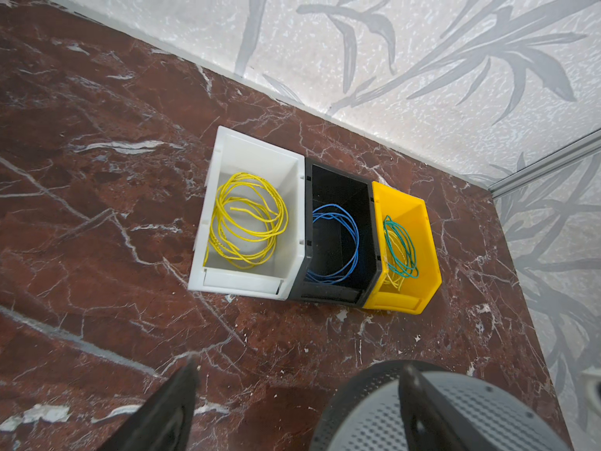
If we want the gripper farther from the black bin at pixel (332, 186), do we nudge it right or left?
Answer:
Left
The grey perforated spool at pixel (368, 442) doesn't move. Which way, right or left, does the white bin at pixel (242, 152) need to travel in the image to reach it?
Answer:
Right
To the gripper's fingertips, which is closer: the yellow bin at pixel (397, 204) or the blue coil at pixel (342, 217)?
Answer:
The blue coil
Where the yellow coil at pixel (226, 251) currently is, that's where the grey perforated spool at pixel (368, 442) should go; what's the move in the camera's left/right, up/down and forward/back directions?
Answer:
Left by 144 millimeters, then up by 116 millimeters, then forward by 161 millimeters
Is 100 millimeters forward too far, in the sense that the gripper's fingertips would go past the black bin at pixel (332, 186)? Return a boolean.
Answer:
False
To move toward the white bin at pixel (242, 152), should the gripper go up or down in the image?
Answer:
Up
